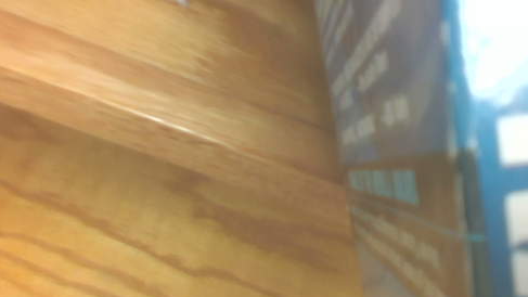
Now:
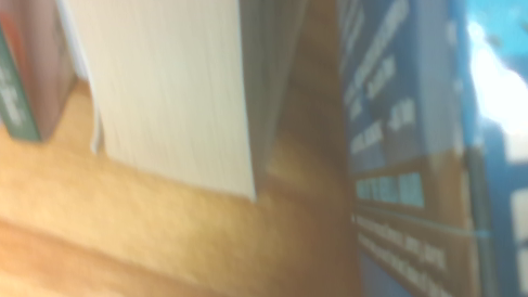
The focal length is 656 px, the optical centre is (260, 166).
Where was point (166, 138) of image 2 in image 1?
out of view
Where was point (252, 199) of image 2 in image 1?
[182, 3]
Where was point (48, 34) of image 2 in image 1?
out of view
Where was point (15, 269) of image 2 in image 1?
out of view
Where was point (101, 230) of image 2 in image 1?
[58, 16]
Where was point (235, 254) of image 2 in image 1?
[169, 41]
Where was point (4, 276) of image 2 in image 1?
out of view
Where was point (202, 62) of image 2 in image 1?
out of view
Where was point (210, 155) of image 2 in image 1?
out of view
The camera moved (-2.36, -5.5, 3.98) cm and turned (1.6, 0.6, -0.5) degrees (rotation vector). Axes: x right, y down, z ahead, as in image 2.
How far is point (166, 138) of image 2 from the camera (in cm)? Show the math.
In image 1: out of view, so can't triangulate
Estimated depth: about 15.8 cm
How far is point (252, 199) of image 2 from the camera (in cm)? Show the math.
In image 1: (182, 3)
Lens distortion: small
Without the rotation = (182, 3) rotated by (-1.6, -0.6, 0.5) degrees = (177, 21)
Disparity in y = 21 - 199 = -178 px
Pixels from centre = 21 - 166 = -145 px
Depth = (focal length * move down - pixels from centre * move ahead) / disparity = (656 * (-5.5) - (-145) * 3.98) / (-178) = (-3608 - (-577.1)) / (-178) = -3030.9 / (-178) = 17.0 cm
